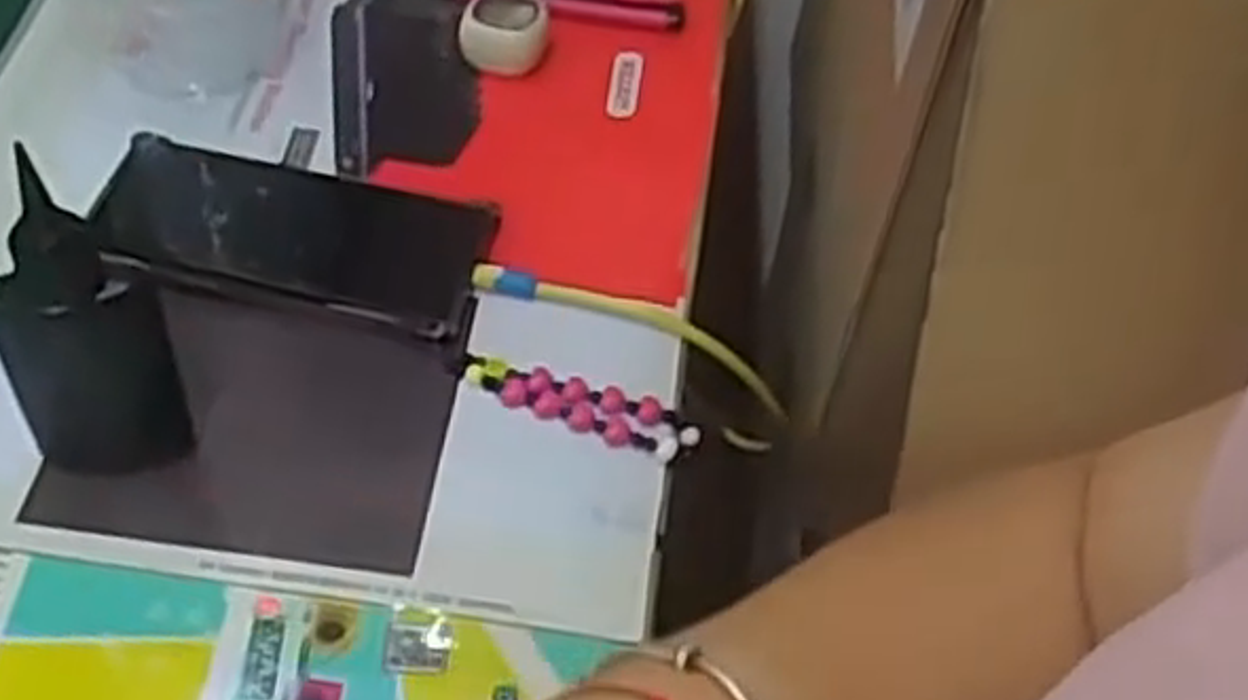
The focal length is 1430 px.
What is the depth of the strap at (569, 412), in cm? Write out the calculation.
Edge pixels: (461, 374), (701, 443)
True span ≈ 9.6 cm
Apparent span = sqrt((701 - 461)^2 + (443 - 374)^2) = 250 px
Distance from the camera = focal length * true span / apparent span = 1430 * 9.6 / 250 = 54.9 cm
